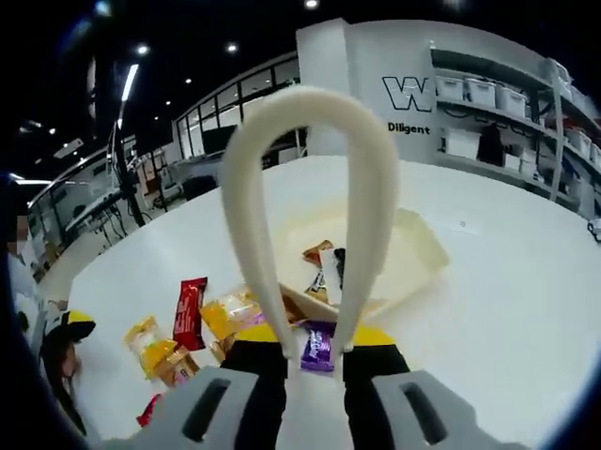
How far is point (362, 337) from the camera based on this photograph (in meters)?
0.08

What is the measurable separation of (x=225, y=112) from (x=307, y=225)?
4739mm

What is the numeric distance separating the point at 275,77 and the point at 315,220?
3.72 m

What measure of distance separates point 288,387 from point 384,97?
8.666ft

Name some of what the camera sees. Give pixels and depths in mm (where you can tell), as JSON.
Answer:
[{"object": "white table", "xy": [507, 309]}, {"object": "cream tray", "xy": [418, 252], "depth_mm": 210}, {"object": "purple snack packet", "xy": [316, 345], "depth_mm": 135}]

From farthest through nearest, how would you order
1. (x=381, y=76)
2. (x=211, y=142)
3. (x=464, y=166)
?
(x=211, y=142)
(x=381, y=76)
(x=464, y=166)

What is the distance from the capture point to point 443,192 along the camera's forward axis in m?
0.43

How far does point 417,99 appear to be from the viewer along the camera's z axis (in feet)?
5.48

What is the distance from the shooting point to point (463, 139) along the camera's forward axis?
1334 millimetres

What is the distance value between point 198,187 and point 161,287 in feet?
8.00

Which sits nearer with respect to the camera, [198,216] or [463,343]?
[463,343]

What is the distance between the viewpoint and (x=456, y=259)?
214 millimetres

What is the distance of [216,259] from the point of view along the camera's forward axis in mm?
269

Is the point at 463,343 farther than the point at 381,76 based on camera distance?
No

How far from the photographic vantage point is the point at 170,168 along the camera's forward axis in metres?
3.52

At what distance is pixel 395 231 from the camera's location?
0.26 metres

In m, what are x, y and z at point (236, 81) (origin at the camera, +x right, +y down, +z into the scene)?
(-1.596, -3.264, 3.057)

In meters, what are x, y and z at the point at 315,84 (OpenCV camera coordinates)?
(0.048, -1.857, 1.951)
